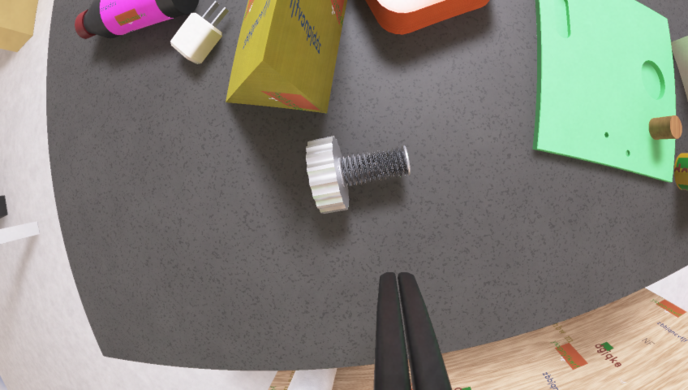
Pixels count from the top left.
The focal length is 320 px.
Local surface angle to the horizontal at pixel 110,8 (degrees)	27
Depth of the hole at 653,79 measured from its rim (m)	0.007
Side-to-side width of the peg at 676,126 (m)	0.019
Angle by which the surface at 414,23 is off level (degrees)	90
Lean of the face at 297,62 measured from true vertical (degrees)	0
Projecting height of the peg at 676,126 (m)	0.028
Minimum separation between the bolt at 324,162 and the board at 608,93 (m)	0.099
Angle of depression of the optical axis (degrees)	81
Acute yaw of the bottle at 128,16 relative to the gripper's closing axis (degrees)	2
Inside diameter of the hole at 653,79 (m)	0.037
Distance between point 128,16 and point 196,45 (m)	0.077
